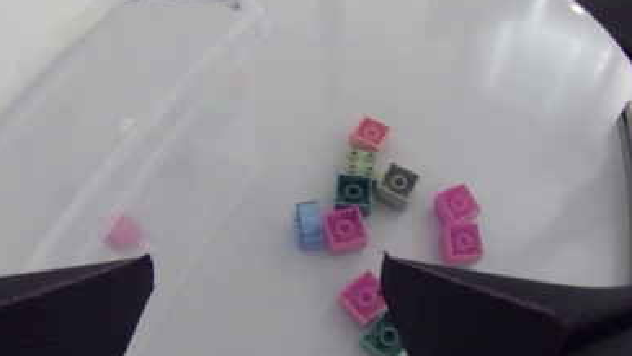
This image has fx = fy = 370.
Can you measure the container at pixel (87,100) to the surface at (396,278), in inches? 12.6
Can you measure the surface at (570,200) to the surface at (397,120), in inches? 8.6
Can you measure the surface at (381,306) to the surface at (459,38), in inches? 16.1
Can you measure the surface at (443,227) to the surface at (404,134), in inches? 4.5
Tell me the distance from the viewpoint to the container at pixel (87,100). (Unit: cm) 29.4
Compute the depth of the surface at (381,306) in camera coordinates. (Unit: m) 0.269
